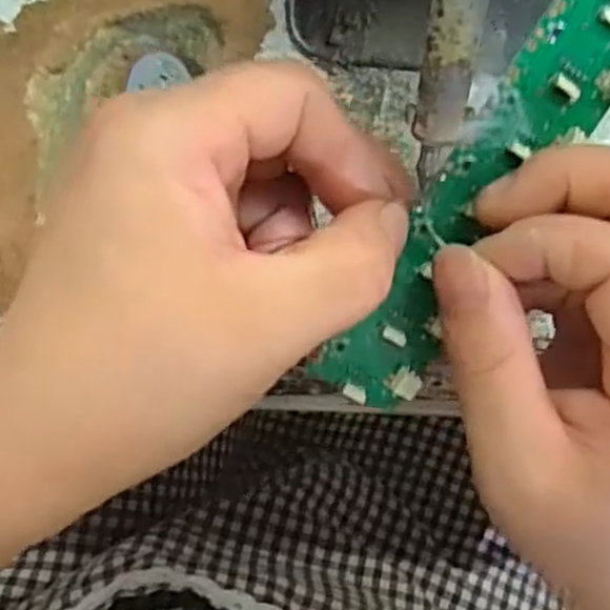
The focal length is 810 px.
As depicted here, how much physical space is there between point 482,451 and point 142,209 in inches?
4.00

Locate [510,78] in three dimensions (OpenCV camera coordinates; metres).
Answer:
(0.052, -0.057, 0.204)

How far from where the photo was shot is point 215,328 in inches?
6.56

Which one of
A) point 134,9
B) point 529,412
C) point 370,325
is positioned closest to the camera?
point 529,412

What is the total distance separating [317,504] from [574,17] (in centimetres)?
31.4

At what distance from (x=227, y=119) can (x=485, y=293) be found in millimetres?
73

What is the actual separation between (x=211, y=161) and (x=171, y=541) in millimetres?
275

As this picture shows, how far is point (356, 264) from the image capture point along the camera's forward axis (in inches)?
7.05

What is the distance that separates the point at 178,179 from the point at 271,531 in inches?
11.57

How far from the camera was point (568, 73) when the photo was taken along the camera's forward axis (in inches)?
8.07

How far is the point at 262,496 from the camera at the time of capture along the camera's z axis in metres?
0.437

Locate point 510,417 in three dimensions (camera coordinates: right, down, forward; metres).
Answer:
(0.050, 0.027, 0.194)

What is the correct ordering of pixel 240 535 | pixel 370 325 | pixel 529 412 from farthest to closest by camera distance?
pixel 240 535 → pixel 370 325 → pixel 529 412

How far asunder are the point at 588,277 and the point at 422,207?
0.048m

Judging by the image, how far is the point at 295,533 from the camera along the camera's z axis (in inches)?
16.93

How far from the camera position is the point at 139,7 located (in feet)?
0.913

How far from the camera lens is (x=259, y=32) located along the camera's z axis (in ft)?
0.917

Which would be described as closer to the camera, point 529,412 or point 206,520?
point 529,412

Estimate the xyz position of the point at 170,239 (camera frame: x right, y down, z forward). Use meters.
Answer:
(-0.027, -0.013, 0.166)

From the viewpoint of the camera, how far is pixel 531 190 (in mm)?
198

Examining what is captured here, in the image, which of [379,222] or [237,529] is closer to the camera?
[379,222]

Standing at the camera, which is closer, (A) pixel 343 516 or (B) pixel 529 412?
(B) pixel 529 412

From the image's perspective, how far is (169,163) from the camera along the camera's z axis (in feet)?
0.564
